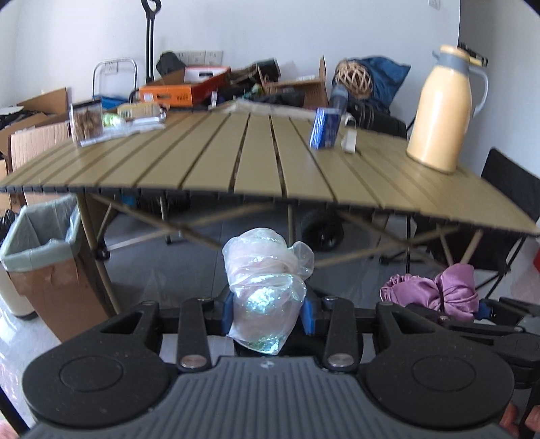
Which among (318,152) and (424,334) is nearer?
(424,334)

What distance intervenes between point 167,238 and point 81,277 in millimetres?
489

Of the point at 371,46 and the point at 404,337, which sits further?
the point at 371,46

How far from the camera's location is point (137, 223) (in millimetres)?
1016

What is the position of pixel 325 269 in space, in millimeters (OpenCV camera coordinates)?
(209, 162, 902)

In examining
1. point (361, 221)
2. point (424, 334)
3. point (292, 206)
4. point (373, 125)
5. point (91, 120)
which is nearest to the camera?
point (424, 334)

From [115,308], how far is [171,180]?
42.5 cm

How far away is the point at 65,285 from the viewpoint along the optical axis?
1.374 ft

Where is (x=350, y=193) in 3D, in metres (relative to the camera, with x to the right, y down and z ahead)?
(0.102, -0.040, 0.301)

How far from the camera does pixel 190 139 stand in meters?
0.44

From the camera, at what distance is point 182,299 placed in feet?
2.38

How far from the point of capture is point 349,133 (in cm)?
47.1

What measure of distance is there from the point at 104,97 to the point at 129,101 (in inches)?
19.45

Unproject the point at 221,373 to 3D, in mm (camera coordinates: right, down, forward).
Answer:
(-12, 37, 55)

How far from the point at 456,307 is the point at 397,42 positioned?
4.746 feet

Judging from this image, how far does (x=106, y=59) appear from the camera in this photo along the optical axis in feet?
3.11

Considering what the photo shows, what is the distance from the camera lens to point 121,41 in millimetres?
903

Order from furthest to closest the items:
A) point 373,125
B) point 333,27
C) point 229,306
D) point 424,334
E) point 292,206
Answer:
1. point 333,27
2. point 373,125
3. point 292,206
4. point 229,306
5. point 424,334

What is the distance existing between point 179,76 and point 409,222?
1.10 meters

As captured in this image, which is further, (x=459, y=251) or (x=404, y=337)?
(x=459, y=251)

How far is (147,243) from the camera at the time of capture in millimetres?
914

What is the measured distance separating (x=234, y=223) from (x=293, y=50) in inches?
35.77

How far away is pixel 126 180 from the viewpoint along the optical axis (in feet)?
0.91
